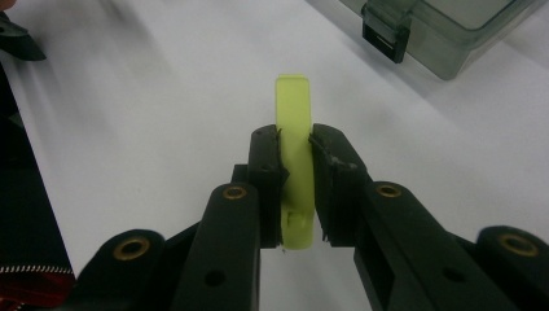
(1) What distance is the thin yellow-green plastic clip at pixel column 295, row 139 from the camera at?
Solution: 8.8 cm
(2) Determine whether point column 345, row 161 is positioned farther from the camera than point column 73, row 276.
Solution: no
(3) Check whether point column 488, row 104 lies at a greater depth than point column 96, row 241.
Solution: no
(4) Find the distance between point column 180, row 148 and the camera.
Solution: 18.3 cm
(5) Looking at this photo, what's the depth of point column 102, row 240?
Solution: 18.4 cm
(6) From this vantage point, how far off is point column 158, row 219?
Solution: 17.5 cm
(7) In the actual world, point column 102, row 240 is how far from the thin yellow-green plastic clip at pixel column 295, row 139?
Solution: 16.5 cm
